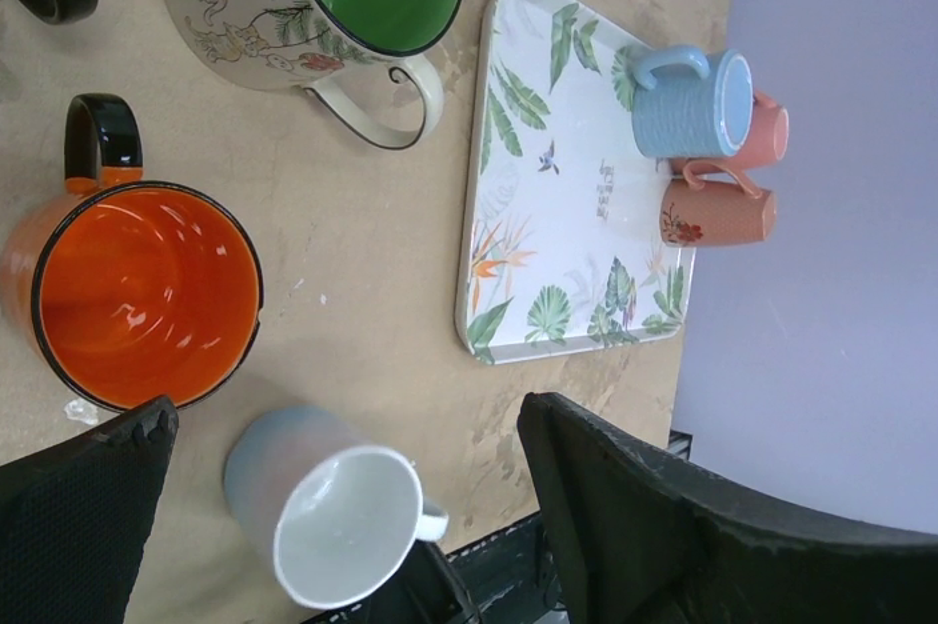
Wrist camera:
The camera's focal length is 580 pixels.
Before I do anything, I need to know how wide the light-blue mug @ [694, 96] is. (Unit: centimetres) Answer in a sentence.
Measured across, the light-blue mug @ [694, 96] comes to 11 centimetres.
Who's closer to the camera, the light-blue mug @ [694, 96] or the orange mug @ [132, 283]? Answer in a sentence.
For the light-blue mug @ [694, 96] versus the orange mug @ [132, 283], closer to the camera is the orange mug.
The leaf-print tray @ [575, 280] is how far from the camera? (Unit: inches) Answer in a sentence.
The range from the camera to the leaf-print tray @ [575, 280] is 22 inches.
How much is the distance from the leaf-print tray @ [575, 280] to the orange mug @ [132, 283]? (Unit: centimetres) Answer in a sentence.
The leaf-print tray @ [575, 280] and the orange mug @ [132, 283] are 42 centimetres apart.
